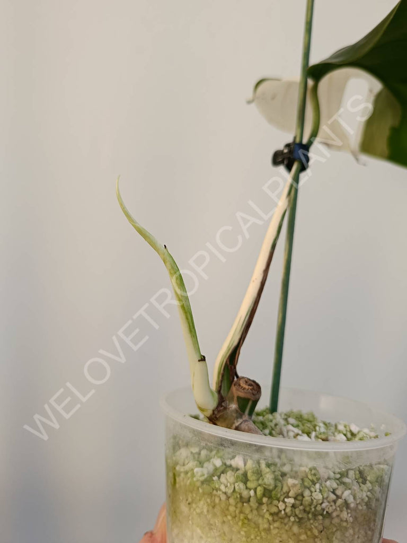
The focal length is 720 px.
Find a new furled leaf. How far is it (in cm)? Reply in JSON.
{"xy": [186, 319], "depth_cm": 29.8}
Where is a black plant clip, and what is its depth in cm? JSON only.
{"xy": [292, 156], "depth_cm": 33.7}
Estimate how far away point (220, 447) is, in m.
0.294
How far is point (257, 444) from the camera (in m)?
0.287
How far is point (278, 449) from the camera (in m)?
0.287
